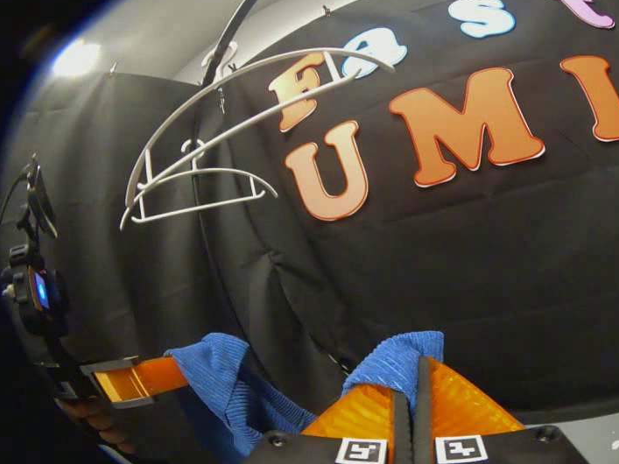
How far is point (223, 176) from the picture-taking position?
1.08 metres

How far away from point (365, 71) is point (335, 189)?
47.5cm

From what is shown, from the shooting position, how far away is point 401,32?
2.316 ft

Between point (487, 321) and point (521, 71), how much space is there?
0.86 meters

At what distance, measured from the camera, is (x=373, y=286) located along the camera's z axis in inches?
33.87

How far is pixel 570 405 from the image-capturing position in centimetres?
50.5

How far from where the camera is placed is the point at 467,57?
22.99 inches

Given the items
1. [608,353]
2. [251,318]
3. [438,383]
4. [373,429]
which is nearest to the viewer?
[373,429]

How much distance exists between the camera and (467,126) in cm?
61.5

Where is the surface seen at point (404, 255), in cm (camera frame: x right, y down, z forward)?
(27.4, 7.8, 78.0)

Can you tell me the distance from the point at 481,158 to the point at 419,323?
0.59m

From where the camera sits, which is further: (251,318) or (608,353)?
(251,318)

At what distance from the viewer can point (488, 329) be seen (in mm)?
657

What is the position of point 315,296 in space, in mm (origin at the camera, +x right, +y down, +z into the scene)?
(15, 272, 1037)

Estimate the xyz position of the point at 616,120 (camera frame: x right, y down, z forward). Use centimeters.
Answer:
(75.9, -37.6, 33.4)

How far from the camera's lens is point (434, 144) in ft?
2.22

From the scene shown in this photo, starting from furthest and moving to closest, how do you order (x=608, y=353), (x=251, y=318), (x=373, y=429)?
(x=251, y=318)
(x=608, y=353)
(x=373, y=429)

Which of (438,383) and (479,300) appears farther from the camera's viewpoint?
(479,300)

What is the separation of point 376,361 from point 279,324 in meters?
0.97

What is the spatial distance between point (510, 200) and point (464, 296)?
34.2 cm

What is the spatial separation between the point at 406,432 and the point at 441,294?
763mm

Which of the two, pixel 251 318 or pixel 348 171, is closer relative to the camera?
pixel 348 171

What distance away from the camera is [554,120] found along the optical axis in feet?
1.52
